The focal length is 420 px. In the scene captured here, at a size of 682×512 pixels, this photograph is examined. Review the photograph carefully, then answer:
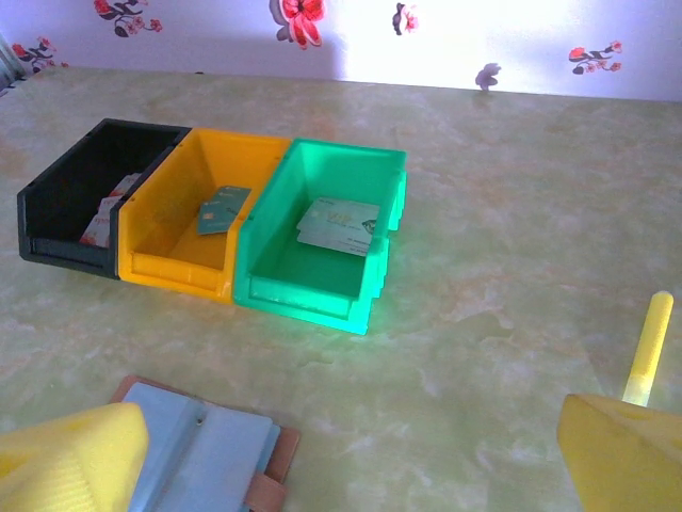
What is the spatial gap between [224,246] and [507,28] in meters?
0.481

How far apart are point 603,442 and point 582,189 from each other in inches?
18.58

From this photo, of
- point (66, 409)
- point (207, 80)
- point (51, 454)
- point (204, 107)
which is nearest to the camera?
point (51, 454)

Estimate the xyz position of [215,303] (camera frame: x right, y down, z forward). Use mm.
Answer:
(-125, 45, 403)

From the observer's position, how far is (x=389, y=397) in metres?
0.333

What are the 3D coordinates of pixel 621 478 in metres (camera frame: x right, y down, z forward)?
(0.050, 0.040, 0.074)

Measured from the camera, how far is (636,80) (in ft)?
1.881

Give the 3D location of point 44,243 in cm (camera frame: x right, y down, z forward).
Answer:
(-30.1, -1.3, 41.2)

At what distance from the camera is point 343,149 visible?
1.382ft

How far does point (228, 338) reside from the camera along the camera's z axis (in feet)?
1.237

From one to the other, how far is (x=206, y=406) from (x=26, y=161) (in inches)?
19.43

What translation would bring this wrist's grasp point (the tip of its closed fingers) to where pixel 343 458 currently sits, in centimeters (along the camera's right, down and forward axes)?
(-0.2, 11.2, 21.2)

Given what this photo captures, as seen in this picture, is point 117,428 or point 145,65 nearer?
point 117,428

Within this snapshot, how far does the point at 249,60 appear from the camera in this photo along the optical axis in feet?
2.256

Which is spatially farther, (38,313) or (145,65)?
(145,65)

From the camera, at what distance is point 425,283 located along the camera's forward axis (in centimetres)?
40.4

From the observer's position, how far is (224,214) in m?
0.468

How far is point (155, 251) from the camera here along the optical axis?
42.0 cm

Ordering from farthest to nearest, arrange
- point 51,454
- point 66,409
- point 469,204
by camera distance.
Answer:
point 469,204 > point 66,409 > point 51,454

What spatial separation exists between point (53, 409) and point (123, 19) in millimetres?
640

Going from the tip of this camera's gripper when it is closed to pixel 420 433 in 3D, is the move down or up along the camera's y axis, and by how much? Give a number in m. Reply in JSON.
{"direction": "down", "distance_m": 0.098}

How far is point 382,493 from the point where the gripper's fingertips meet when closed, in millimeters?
236

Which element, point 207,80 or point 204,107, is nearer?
point 204,107

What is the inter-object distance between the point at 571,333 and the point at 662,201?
0.739 ft

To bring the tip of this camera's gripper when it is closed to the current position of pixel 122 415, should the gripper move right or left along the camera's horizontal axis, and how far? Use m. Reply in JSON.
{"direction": "left", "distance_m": 0.048}

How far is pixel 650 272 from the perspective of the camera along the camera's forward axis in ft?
1.301
